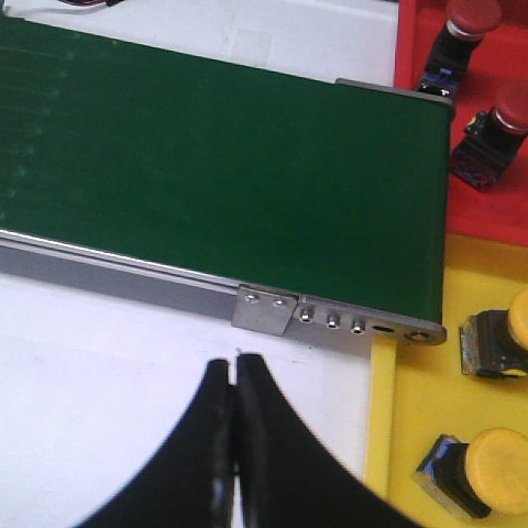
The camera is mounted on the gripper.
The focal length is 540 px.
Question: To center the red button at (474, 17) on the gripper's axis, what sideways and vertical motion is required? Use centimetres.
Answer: Go 16.3 centimetres right and 9.0 centimetres up.

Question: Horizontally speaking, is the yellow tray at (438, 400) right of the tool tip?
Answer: Yes

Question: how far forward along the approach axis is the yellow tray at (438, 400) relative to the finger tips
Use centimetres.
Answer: Estimated 18.8 centimetres.

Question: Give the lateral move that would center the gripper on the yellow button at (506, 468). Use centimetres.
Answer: About 12.3 centimetres right, I think.

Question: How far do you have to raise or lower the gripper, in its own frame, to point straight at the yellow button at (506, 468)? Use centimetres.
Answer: You'd move 11.1 centimetres down.

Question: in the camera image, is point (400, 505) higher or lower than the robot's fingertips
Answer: In the camera image, point (400, 505) appears lower than the robot's fingertips.

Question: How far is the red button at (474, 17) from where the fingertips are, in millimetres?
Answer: Around 364 millimetres to the red button at (474, 17).

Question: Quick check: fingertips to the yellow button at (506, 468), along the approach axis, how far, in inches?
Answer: Close to 4.1 inches.

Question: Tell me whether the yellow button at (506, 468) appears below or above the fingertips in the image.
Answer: In the image, the yellow button at (506, 468) is below the fingertips.

